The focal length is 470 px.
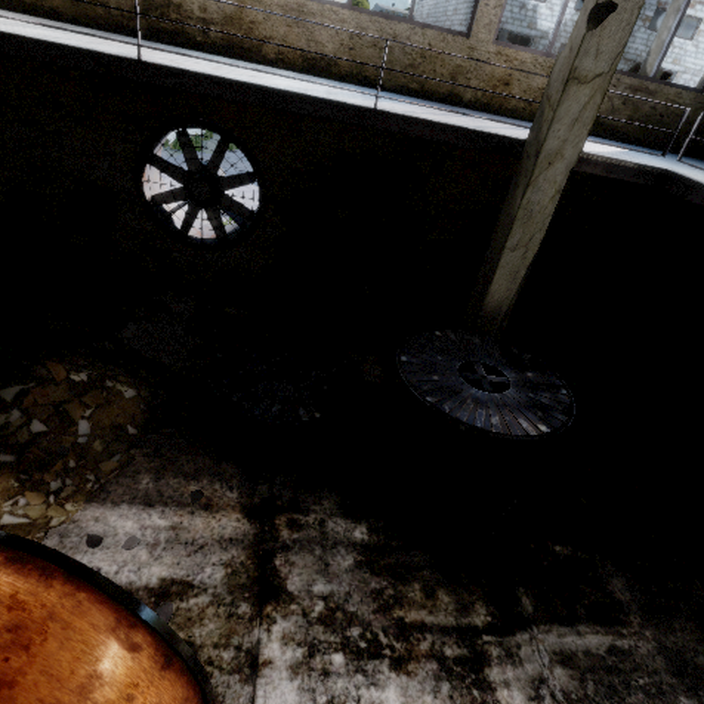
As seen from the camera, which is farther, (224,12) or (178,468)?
(224,12)

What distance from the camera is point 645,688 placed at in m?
4.54

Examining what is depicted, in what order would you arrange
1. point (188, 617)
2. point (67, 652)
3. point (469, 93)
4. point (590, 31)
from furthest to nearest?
point (469, 93), point (590, 31), point (188, 617), point (67, 652)

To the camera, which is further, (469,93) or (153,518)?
(469,93)

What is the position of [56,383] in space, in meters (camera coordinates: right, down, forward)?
(-3.56, 0.39, 5.76)

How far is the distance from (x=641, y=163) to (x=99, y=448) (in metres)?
7.57

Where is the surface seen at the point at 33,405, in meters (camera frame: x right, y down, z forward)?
(-3.66, 0.63, 5.48)

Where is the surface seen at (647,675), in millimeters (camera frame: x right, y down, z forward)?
(2992, 3279, 4655)

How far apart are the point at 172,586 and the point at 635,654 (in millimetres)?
4807

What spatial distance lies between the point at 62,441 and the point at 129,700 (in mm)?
3864

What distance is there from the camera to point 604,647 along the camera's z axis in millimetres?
4827

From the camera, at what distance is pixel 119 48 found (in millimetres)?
5670

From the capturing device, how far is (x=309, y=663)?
4.23m

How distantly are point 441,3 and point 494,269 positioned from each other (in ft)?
113

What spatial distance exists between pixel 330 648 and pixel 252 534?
1.45 meters

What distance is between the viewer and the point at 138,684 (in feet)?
8.06

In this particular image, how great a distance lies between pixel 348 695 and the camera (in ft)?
13.3

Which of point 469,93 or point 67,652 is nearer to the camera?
point 67,652

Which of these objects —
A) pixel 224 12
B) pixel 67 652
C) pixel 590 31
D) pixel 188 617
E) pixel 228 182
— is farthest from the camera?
pixel 228 182

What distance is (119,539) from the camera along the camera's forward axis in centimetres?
491

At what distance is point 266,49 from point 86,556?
7.17 meters

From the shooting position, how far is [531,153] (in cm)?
547

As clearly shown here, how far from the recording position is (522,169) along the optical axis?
564 cm
